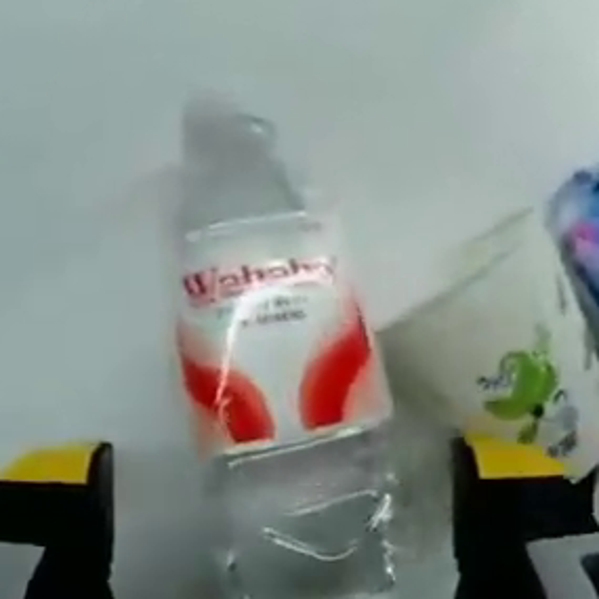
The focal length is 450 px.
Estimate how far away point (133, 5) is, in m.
0.212
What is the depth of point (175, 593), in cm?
11.7
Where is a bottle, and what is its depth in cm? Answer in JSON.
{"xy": [280, 368], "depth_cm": 9.6}
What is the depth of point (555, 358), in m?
0.105
